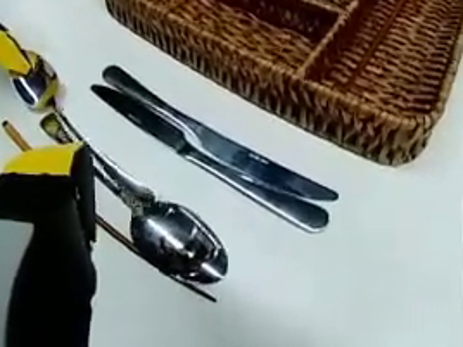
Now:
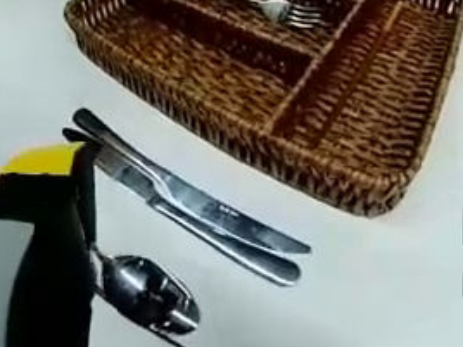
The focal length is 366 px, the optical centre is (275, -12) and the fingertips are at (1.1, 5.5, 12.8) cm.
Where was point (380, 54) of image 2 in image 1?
[400, 19]
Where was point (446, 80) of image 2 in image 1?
out of view
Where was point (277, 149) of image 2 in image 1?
[309, 94]
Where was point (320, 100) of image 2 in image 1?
[345, 58]
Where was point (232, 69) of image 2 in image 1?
[260, 29]
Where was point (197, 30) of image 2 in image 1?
out of view
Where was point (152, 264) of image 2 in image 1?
[182, 211]
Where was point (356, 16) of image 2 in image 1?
out of view
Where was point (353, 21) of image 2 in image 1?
out of view
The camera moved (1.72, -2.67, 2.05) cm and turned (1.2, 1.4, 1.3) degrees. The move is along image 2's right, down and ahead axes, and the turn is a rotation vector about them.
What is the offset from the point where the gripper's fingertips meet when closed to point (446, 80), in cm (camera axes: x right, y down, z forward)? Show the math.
In image 1: out of view, so can't triangulate
Estimated depth ≈ 23.9 cm
Right of the camera ≈ 12.4 cm
Down from the camera ≈ 6.7 cm
Offset = (right, down, depth) − fingertips = (12.4, 6.7, 23.9) − (1.1, 5.5, 12.8) = (11.3, 1.2, 11.1) cm
Would closing now pinch that exact spot? no
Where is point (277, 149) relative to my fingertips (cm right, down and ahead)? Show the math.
In image 1: (309, 94)
Lens distortion: too large to triangulate
Estimated depth ≈ 21.3 cm
Right of the camera ≈ 0.1 cm
Down from the camera ≈ 10.1 cm
Offset = (right, down, depth) − fingertips = (0.1, 10.1, 21.3) − (1.1, 5.5, 12.8) = (-1.0, 4.6, 8.5) cm
Would closing now pinch that exact spot? no
